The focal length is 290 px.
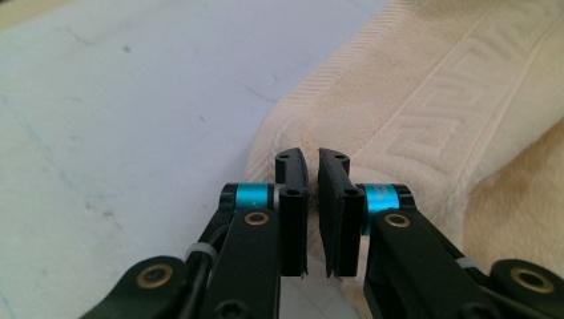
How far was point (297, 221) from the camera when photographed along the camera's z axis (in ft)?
0.265

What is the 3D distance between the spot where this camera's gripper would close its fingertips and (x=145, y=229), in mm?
108

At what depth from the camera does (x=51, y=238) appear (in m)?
0.163

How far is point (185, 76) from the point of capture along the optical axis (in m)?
0.224

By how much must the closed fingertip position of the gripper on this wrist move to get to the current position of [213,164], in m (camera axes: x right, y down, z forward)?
(-0.054, -0.005, 0.074)

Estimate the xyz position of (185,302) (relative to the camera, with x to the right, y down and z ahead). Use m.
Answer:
(-0.018, 0.027, 0.055)

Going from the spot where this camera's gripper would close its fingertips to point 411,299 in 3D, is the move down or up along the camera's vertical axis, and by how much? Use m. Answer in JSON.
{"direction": "down", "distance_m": 0.019}

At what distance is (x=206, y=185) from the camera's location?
0.181 metres

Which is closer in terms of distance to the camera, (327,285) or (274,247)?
(274,247)

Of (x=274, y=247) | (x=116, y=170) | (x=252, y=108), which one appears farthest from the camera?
(x=252, y=108)

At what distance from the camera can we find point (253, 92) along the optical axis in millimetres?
218

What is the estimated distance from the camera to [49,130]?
0.198m

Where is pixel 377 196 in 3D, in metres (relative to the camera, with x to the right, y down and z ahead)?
(0.027, 0.011, 0.083)

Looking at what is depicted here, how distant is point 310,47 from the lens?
0.791 feet

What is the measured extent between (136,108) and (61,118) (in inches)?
2.03

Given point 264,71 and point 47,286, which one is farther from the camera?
point 264,71

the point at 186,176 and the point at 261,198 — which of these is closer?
the point at 261,198

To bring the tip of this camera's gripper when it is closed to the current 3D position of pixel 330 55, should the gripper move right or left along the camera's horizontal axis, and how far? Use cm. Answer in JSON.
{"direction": "right", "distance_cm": 2.9}

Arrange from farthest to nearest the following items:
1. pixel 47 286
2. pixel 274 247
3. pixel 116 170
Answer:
1. pixel 116 170
2. pixel 47 286
3. pixel 274 247

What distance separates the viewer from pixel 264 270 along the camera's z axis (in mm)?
56

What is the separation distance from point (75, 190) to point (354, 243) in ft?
0.579

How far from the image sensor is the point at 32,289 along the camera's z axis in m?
0.150

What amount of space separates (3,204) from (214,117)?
0.136 meters

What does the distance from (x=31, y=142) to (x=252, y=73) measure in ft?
0.524

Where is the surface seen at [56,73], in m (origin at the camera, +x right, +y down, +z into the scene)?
(-0.177, -0.067, 0.224)

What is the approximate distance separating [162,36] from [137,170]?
0.426 feet

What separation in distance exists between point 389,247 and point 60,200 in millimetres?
193
